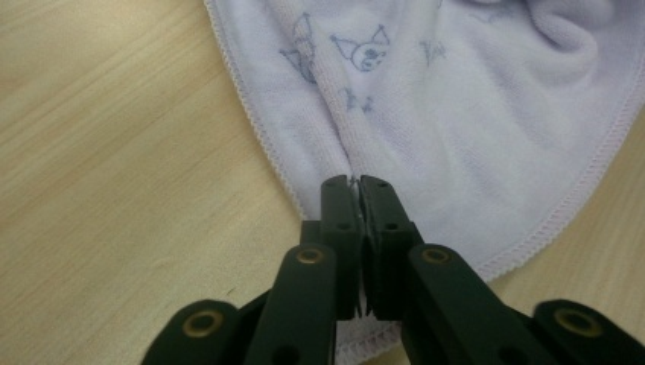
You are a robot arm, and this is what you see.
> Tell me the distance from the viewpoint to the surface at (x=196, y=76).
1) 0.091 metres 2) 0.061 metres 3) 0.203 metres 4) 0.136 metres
4
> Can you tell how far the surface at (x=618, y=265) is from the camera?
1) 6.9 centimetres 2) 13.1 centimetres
2
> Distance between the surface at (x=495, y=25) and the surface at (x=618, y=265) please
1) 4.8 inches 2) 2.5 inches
1
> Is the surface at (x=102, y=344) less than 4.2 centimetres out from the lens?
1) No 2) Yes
1
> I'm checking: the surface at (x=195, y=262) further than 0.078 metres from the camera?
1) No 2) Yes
2
